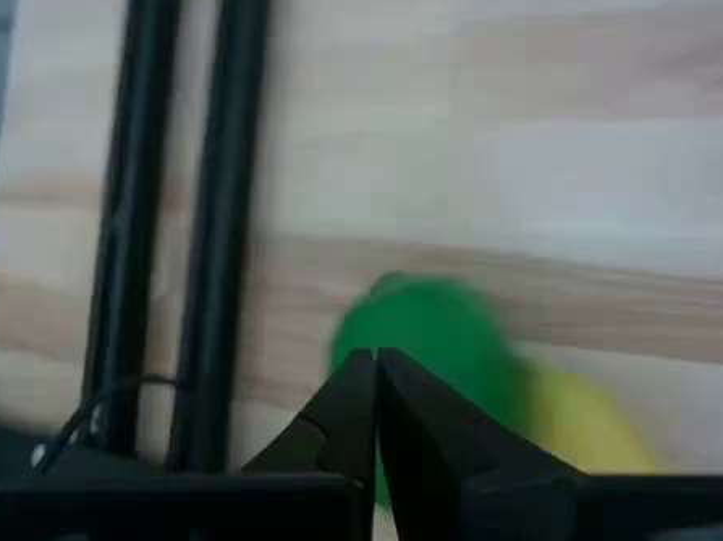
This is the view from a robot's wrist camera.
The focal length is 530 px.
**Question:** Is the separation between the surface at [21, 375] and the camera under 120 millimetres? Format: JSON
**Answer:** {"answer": false}

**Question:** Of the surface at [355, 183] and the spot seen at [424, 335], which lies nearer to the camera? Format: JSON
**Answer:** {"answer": "spot seen at [424, 335]"}

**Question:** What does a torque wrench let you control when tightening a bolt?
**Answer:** It lets you control how much turning force is applied to the bolt.

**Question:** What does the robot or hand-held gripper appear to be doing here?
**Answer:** It seems to be reaching for or picking up a rounded object from a wooden surface.

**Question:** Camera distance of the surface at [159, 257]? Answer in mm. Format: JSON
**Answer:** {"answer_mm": 260}

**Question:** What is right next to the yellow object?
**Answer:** A rounded green object is right next to it.

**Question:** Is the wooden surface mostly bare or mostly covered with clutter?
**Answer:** The visible part of the wooden surface is mostly bare.

